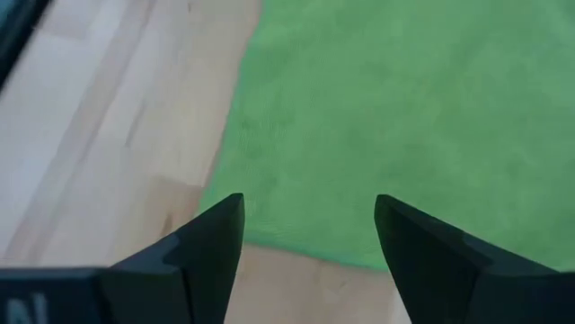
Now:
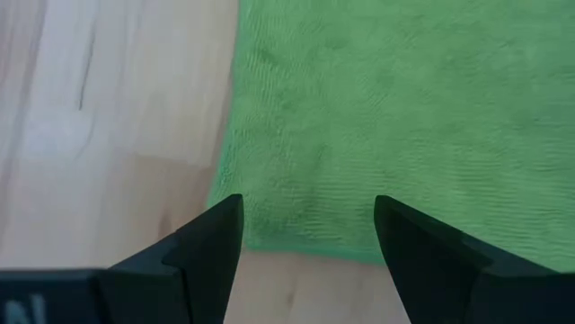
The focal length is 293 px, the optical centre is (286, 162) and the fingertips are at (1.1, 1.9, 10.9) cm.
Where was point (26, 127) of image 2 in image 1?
[86, 161]
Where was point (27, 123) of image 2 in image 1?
[87, 158]
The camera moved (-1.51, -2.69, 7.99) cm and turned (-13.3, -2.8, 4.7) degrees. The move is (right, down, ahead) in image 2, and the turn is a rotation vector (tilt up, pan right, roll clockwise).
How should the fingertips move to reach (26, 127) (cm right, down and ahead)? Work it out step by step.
Same point in image 1: (86, 161)
Lens distortion: small
Without the rotation = (86, 161) rotated by (13.3, 2.8, -4.7) degrees = (100, 109)
Disparity in x = 100 - 26 = 74 px
Pixels from centre = 100 - 286 = -186 px
Depth = (focal length × move right - pixels from centre × move ahead) / disparity = (293 × (-1.51) - (-186) × 7.99) / 74 = (-442.43 - (-1486.14)) / 74 = 1043.71 / 74 = 14.1 cm
Right of the camera ≈ -12.7 cm
Down from the camera ≈ -1.7 cm
Offset = (right, down, depth) - fingertips = (-12.7, -1.7, 14.1) - (1.1, 1.9, 10.9) = (-13.8, -3.6, 3.2) cm
If I closed now, would that point be between the fingertips? no
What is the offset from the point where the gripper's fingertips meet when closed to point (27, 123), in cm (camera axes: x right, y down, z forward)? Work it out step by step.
Same point in image 1: (87, 158)
Lens distortion: small
Without the rotation = (87, 158) rotated by (13.3, 2.8, -4.7) degrees = (100, 106)
Disparity in x = 100 - 27 = 73 px
Pixels from centre = 100 - 286 = -186 px
Depth = (focal length × move right - pixels from centre × move ahead) / disparity = (293 × (-1.51) - (-186) × 7.99) / 73 = (-442.43 - (-1486.14)) / 73 = 1043.71 / 73 = 14.3 cm
Right of the camera ≈ -12.8 cm
Down from the camera ≈ -1.9 cm
Offset = (right, down, depth) - fingertips = (-12.8, -1.9, 14.3) - (1.1, 1.9, 10.9) = (-13.9, -3.8, 3.4) cm
If I closed now, would that point be between the fingertips? no
